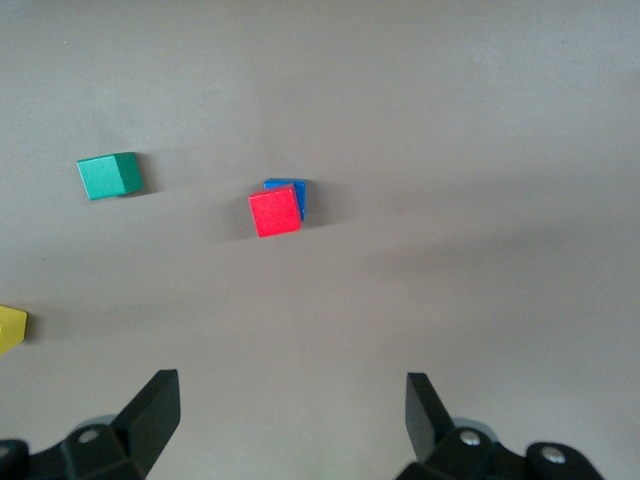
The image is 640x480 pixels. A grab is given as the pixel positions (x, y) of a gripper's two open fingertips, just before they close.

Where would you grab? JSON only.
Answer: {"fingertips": [[248, 214], [308, 202]]}

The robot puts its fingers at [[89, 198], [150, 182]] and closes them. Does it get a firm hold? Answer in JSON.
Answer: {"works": true}

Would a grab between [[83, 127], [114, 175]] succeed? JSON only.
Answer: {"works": false, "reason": "finger_hits_object"}

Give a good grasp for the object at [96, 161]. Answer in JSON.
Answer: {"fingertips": [[111, 142], [121, 206]]}

